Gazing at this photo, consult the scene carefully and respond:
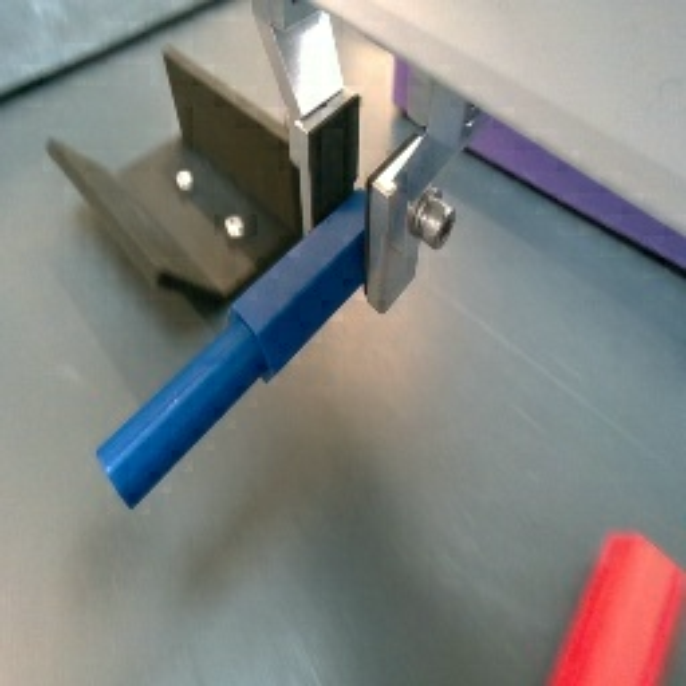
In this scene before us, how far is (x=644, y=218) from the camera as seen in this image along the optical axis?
8.71 inches

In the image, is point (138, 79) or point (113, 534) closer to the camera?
point (113, 534)

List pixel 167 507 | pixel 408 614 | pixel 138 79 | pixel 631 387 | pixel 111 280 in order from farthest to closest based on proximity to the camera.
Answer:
pixel 138 79, pixel 111 280, pixel 631 387, pixel 167 507, pixel 408 614

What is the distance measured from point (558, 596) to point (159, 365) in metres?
0.183

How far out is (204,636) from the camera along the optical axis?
0.144m

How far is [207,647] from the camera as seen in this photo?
14.2 centimetres

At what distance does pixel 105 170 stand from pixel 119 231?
0.297 feet

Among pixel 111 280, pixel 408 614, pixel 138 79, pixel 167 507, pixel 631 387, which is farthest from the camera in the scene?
pixel 138 79

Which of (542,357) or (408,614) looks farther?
(542,357)

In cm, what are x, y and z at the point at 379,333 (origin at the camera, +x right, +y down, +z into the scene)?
(2.2, -0.3, 20.7)

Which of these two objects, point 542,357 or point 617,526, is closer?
point 617,526

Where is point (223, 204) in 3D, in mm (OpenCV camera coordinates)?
(-67, -62, 250)

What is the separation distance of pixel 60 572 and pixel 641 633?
197 millimetres

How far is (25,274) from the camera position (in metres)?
0.235

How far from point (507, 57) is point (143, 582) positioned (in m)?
0.165

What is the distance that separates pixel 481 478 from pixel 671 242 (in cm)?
14.9

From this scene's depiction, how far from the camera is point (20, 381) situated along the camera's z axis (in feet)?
0.653

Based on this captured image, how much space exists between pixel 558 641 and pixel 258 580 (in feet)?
0.344

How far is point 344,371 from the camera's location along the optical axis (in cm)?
19.7

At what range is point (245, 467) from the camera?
0.572ft

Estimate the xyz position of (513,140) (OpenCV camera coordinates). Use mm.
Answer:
(109, -93, 254)

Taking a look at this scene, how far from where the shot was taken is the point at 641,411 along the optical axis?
7.16 inches

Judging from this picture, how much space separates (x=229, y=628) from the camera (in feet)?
0.475
